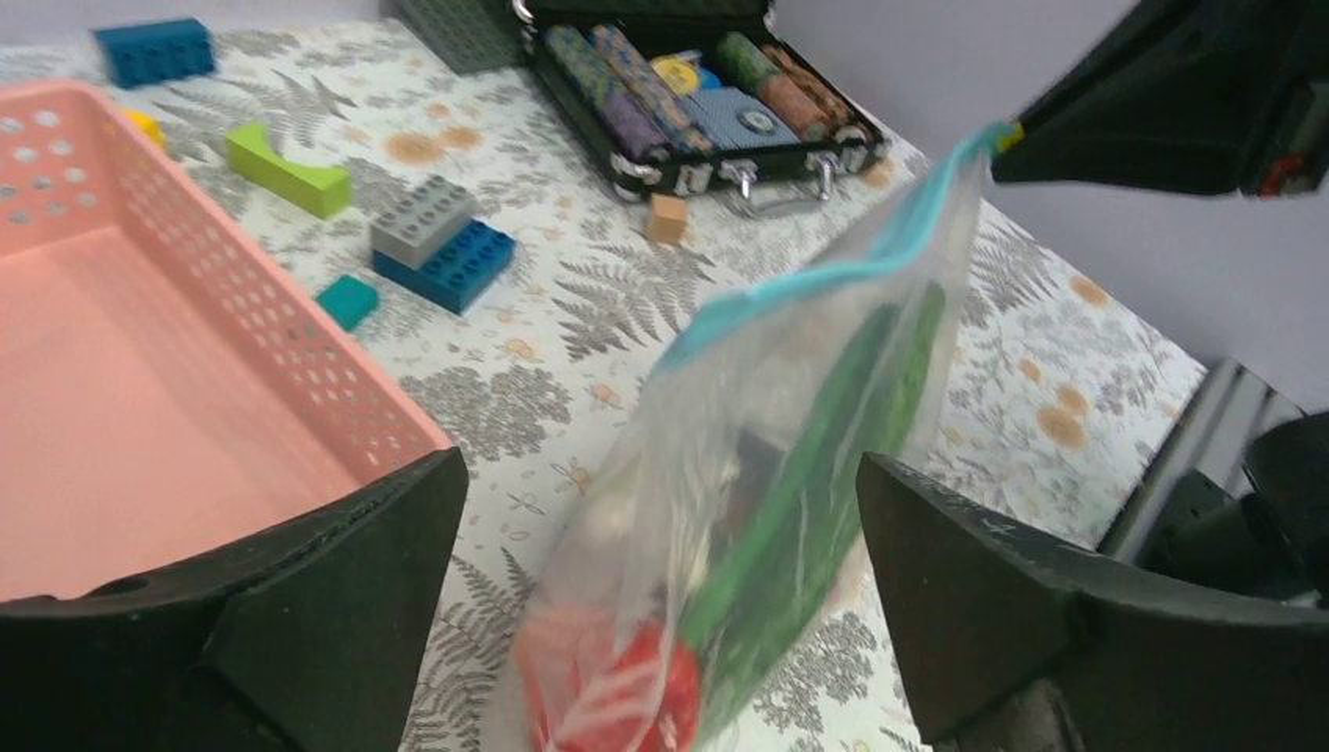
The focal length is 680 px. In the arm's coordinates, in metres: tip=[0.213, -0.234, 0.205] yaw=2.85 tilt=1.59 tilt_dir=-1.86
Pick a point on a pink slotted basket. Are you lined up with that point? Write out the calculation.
Pink slotted basket: pixel (206, 414)
Going straight down, the gripper lands at: (539, 710)
Error right in the image ≈ -0.180 m
Error up in the image ≈ 0.119 m
Image right, in the arm's axes = (cos(yaw), sin(yaw)) = (cos(2.85), sin(2.85)) = (-0.958, 0.287)
Image up, in the arm's axes = (-sin(yaw), cos(yaw)) = (-0.287, -0.958)
Move = error right × image right + error up × image up = -0.180 × (-0.958, 0.287) + 0.119 × (-0.287, -0.958) = (0.138, -0.166) m
Target = tip + move = (0.213, -0.234) + (0.138, -0.166) = (0.351, -0.400) m
Distance to move = √(0.138² + (-0.166)²) = 0.216 m
Lined up (within 0.02 m)? 0.216 ≥ 0.02, so no
